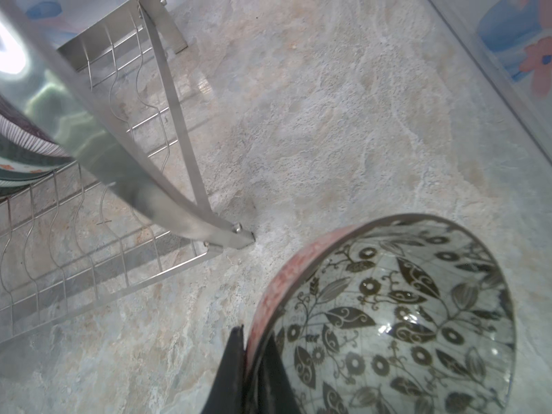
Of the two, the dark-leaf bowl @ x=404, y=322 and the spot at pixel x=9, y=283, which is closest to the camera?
It's the dark-leaf bowl @ x=404, y=322.
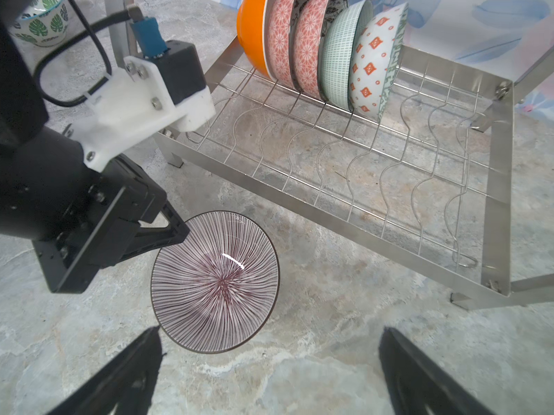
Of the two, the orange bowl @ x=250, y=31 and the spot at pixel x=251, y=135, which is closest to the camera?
It's the orange bowl @ x=250, y=31.
